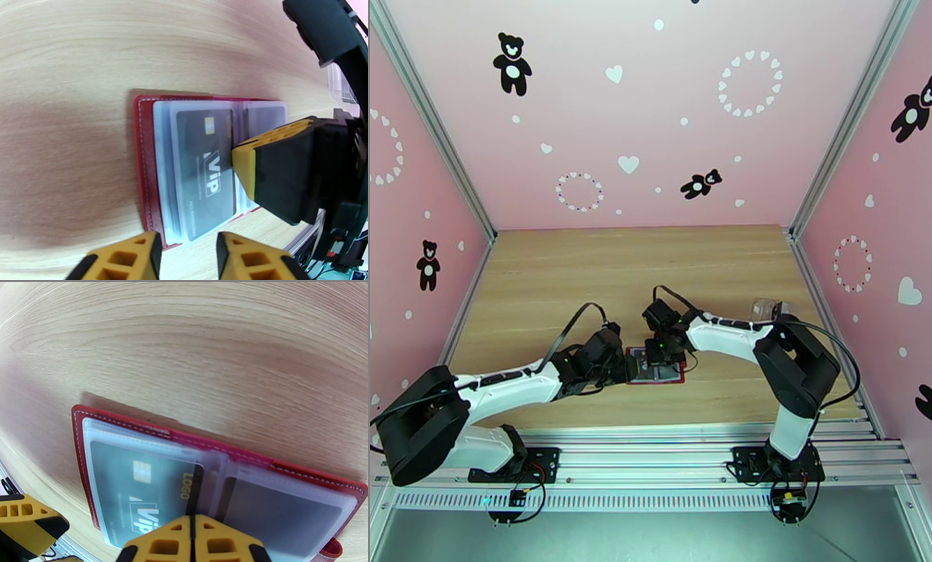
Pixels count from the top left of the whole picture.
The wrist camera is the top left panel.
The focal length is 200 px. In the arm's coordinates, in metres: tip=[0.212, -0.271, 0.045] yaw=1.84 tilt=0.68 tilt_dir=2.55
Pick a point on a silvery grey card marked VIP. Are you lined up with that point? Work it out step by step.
Silvery grey card marked VIP: at (207, 173)
Spot straight below the gripper: (162, 217)
Gap right in the picture ≈ 0.032 m
Gap up in the picture ≈ 0.027 m
Picture right, in the arm's axes = (cos(yaw), sin(yaw)) = (cos(1.84), sin(1.84)) = (-0.266, 0.964)
Picture up, in the arm's axes = (-sin(yaw), cos(yaw)) = (-0.964, -0.266)
Move = gap right × picture right + gap up × picture up = 0.032 × (-0.266, 0.964) + 0.027 × (-0.964, -0.266) = (-0.035, 0.024) m
Goal = tip + move = (0.212, -0.271) + (-0.035, 0.024) = (0.177, -0.247) m
Distance to move = √((-0.035)² + 0.024²) = 0.042 m
Lined up (within 0.02 m)? 0.042 ≥ 0.02, so no
